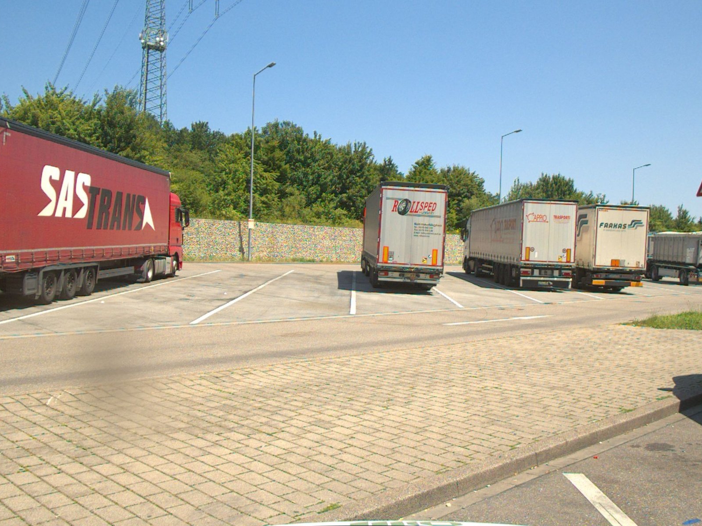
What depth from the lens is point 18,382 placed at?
811 cm

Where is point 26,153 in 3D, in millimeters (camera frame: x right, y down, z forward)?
(-7287, -2348, 16092)

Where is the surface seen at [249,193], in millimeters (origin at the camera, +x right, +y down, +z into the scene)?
(-7507, -4927, 52806)

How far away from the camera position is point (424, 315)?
18831mm

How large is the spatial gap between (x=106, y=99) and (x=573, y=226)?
1167 inches

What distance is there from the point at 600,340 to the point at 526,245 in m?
20.0

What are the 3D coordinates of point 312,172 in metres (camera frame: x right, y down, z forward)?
(-3.10, -6.99, 57.41)

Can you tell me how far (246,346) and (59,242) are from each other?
8.74m

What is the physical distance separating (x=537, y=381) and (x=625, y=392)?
96 cm

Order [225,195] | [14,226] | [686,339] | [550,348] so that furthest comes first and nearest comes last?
[225,195] → [14,226] → [686,339] → [550,348]

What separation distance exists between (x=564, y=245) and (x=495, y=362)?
935 inches

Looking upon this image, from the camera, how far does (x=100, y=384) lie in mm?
8034

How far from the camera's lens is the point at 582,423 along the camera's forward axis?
624 cm

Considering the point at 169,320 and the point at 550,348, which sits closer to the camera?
the point at 550,348

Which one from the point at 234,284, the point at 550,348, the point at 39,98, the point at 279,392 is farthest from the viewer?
the point at 39,98

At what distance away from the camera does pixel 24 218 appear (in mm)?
16080

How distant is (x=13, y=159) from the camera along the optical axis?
1540 cm

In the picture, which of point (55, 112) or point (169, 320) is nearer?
point (169, 320)

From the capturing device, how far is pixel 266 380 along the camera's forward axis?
308 inches

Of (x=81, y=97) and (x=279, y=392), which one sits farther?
(x=81, y=97)

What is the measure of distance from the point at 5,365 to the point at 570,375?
23.7 feet

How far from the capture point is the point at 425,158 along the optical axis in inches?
2753

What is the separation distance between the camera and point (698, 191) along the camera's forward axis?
1689cm
